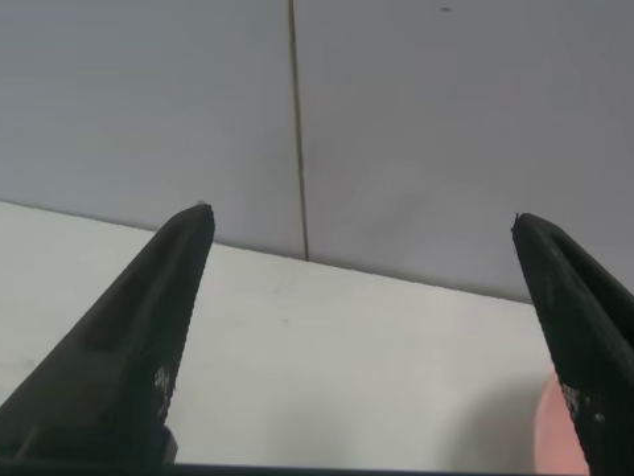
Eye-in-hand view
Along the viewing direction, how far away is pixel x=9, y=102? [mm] Around 321 millimetres.
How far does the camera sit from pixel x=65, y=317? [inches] It's 12.6 inches away.
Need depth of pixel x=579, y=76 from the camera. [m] About 0.202 metres.
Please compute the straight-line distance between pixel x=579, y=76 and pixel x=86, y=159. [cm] ~33.9 centimetres
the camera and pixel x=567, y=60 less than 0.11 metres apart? no
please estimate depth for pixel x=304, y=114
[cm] 25.9 centimetres or so.
